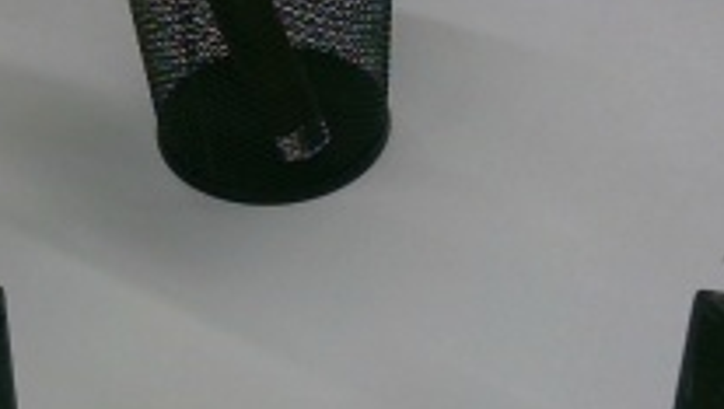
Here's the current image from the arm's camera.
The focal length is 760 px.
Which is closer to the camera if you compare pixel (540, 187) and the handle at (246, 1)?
The handle at (246, 1)
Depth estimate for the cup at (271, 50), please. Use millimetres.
About 208 mm
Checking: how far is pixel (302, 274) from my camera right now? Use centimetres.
About 22.9 cm
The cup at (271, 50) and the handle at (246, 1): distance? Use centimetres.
About 1.6 cm
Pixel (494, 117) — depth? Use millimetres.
About 283 mm
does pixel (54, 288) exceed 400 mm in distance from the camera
No
